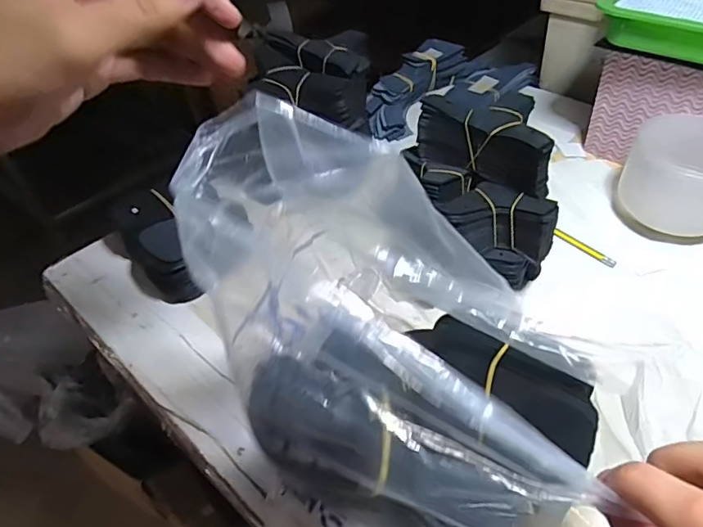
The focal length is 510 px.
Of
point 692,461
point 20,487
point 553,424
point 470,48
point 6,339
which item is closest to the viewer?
point 692,461

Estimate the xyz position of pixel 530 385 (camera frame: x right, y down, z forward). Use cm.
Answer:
(10.5, 7.2, 29.0)

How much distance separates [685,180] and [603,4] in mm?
210

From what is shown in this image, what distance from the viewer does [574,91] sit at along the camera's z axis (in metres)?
0.824

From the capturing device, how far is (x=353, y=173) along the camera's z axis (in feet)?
0.902

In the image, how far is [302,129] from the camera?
10.03 inches

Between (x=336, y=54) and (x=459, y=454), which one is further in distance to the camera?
(x=336, y=54)

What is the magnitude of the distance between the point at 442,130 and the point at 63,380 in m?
0.983

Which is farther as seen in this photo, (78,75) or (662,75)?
(662,75)

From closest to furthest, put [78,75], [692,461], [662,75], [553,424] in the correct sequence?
[692,461]
[78,75]
[553,424]
[662,75]

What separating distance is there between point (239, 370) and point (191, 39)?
0.595 ft

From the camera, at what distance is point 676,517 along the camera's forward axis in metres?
0.163

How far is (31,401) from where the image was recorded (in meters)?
1.073

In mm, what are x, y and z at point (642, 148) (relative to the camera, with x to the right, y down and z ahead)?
(315, -124, 524)

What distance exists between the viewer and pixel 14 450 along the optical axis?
1.267m

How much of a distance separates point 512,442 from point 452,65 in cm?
74.1

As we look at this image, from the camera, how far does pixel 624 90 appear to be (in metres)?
0.599

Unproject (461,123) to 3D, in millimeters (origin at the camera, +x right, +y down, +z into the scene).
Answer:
(104, -130, 468)

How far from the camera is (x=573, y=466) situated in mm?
196

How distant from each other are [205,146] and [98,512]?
1295 millimetres

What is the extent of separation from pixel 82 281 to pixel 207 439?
0.257 m

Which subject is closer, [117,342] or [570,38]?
[117,342]

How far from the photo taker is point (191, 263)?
272 mm
